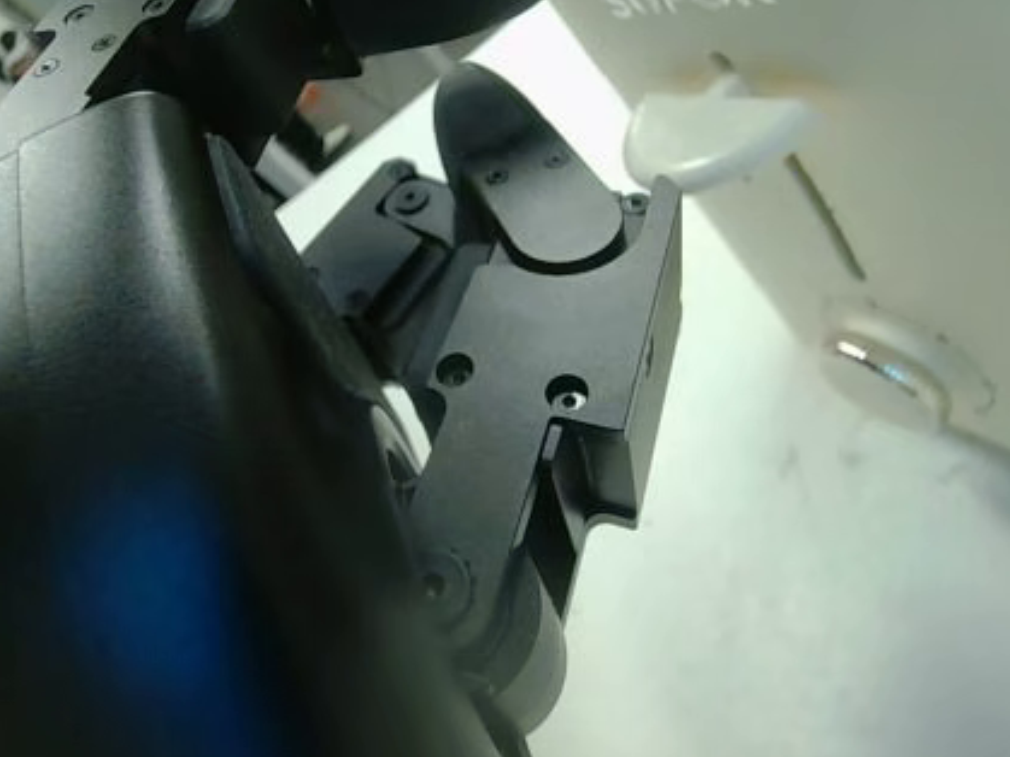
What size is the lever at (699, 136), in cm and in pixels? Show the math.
Actual size ≈ 3.1 cm
Edge pixels: (625, 155), (808, 111)
Size in the image = √((808 − 625)² + (155 − 111)²) = 188 px
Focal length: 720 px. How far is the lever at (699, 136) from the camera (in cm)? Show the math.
Distance = focal length × actual size ÷ size in the image = 720 × 3.1 ÷ 188 = 11.9 cm
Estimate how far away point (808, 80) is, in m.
0.113
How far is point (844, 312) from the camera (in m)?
0.163
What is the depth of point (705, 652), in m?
0.197
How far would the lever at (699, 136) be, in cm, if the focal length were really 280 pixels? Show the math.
Distance = focal length × actual size ÷ size in the image = 280 × 3.1 ÷ 188 = 4.6 cm
